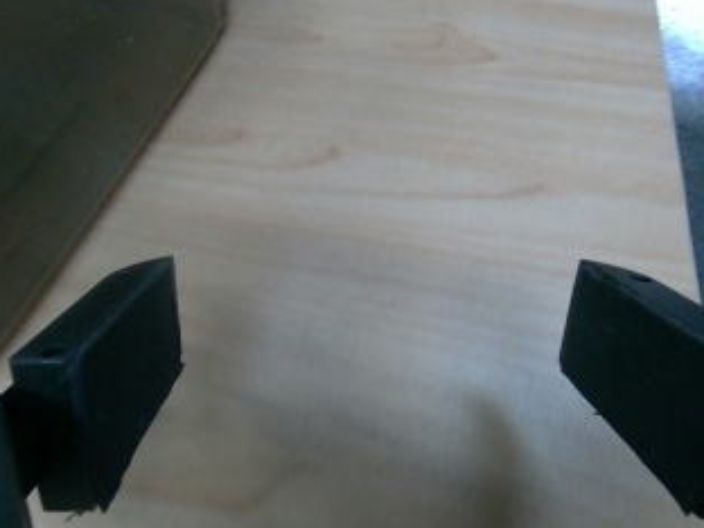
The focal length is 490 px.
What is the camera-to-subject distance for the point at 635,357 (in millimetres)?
76

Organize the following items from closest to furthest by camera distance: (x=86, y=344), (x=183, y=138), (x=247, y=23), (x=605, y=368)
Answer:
(x=86, y=344), (x=605, y=368), (x=183, y=138), (x=247, y=23)

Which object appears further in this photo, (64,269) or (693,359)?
(64,269)

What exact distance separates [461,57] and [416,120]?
0.129 ft

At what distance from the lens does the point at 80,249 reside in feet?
0.46

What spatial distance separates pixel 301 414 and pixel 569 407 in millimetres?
64

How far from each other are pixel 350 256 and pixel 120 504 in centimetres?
8.3

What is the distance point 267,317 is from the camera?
0.13 metres

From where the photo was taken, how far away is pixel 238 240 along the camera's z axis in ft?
0.47

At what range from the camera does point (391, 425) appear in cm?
11.6

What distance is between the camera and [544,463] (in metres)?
0.11

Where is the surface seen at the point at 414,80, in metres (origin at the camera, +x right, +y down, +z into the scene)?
(0.022, -0.067, 0.180)

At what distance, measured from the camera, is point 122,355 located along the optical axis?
6.8 cm

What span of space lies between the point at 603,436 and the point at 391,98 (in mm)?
123

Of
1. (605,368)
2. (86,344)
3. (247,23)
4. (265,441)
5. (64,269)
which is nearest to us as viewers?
(86,344)

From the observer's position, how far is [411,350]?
126 mm

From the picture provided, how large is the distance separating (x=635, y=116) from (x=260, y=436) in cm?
16.0

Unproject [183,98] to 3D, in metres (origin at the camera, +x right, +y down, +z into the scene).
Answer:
(-0.061, -0.060, 0.173)

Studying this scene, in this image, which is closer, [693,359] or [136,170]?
[693,359]

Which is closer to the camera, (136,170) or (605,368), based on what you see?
(605,368)

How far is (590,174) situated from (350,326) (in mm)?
92

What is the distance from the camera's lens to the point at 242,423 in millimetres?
115

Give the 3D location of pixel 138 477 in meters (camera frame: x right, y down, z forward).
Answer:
(-0.048, 0.048, 0.108)
